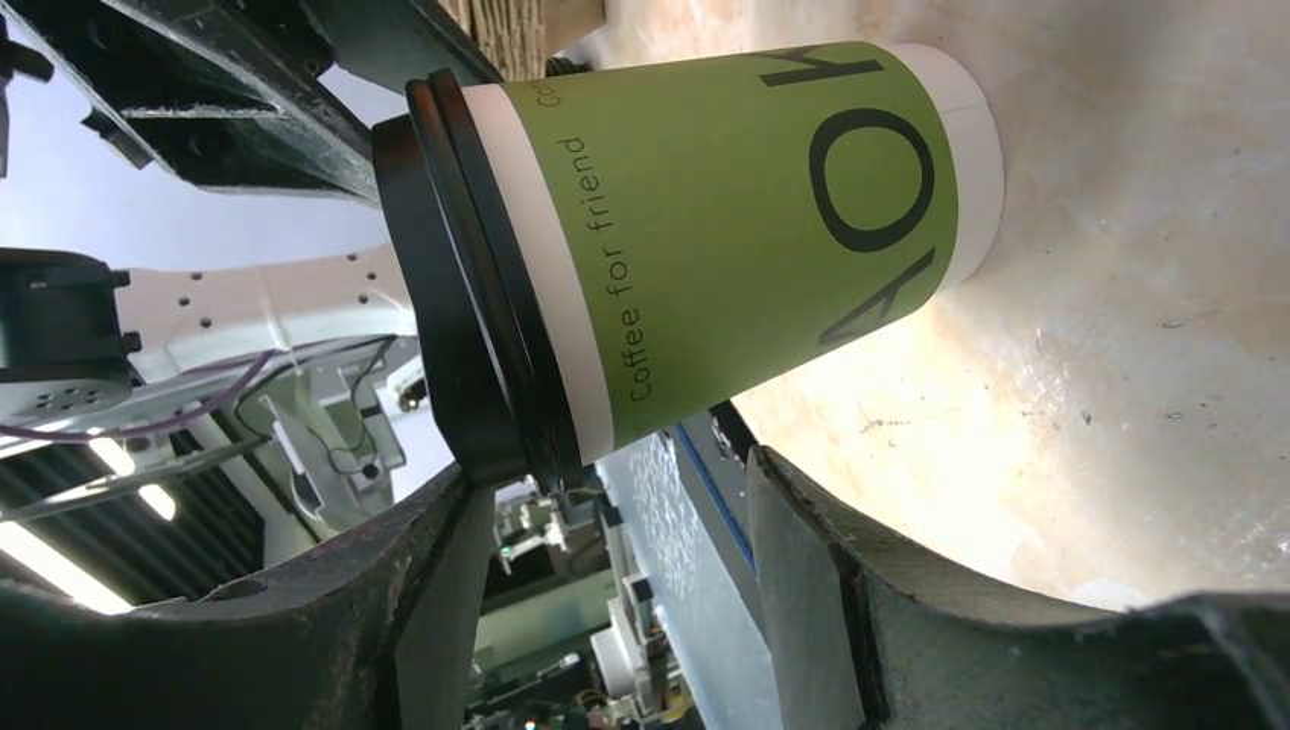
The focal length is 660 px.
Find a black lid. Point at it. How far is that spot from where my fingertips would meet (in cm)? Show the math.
Where the fingertips would meet: at (628, 460), depth ≈ 14.9 cm
Black lid: at (495, 384), depth ≈ 10.5 cm
Forward = object depth - fingertip depth = 10.5 - 14.9 = -4.4 cm
Right of the fingertips ≈ -2.0 cm
Down from the fingertips ≈ -1.8 cm
Total distance = √(forward² + right² + down²) = √((-4.4)² + (-2.0)² + (-1.8)²) = 5.2 cm
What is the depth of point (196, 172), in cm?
17.3
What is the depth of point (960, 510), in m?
0.188
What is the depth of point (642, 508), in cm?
72.2
